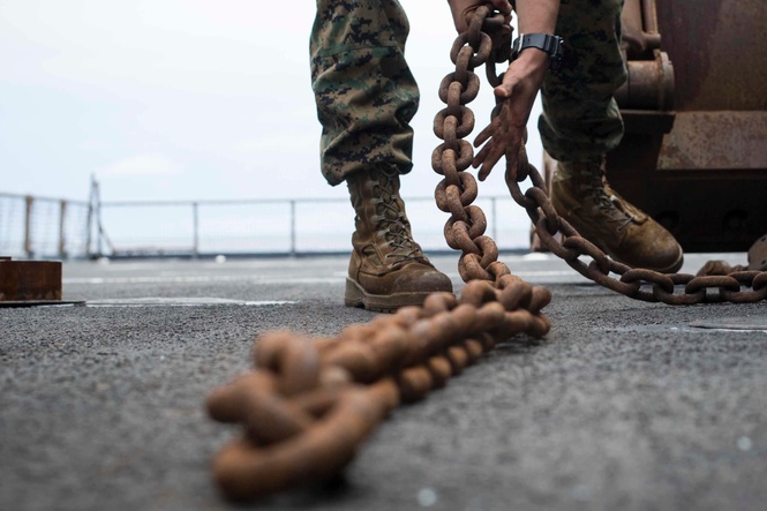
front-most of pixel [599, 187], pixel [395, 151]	pixel [395, 151]
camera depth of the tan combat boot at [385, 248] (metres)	3.1
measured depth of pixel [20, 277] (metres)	3.5
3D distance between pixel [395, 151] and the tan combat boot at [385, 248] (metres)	0.2
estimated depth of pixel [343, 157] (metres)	3.1
